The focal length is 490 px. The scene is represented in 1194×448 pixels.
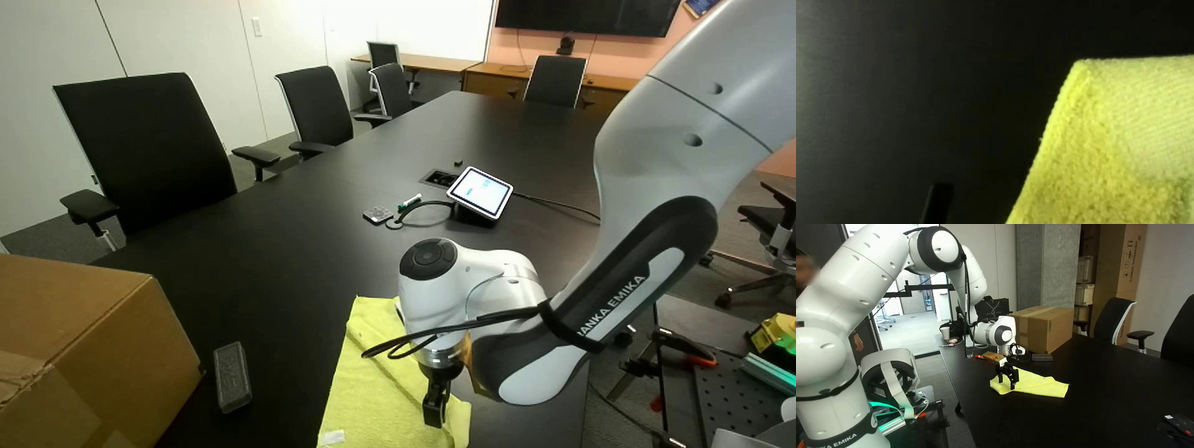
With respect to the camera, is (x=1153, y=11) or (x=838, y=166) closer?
(x=1153, y=11)

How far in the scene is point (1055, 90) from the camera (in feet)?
0.601

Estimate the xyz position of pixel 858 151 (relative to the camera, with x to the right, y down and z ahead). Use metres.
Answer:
(-0.055, 0.016, 0.196)

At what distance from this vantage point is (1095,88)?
16.9 cm

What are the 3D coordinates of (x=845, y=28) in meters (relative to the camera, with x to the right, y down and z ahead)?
(-0.058, -0.032, 0.189)

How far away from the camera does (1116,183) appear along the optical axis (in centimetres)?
16.7

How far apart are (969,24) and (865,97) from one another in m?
0.050

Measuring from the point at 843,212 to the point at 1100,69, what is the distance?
120 mm

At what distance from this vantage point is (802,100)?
0.196m

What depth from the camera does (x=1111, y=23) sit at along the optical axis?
17.7 cm

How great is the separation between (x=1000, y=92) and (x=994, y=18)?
28mm

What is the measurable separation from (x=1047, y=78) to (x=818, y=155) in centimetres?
9.8

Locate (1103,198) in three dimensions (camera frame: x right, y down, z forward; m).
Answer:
(0.038, 0.031, 0.170)

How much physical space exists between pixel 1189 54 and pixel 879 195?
13.2 cm

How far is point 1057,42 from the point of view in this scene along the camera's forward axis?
180mm

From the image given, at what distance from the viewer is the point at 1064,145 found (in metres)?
0.177

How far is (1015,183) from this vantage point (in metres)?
0.191

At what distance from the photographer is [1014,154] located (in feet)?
0.620

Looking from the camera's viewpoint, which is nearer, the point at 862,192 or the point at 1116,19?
the point at 1116,19

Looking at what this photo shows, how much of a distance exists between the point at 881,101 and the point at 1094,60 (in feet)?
0.274
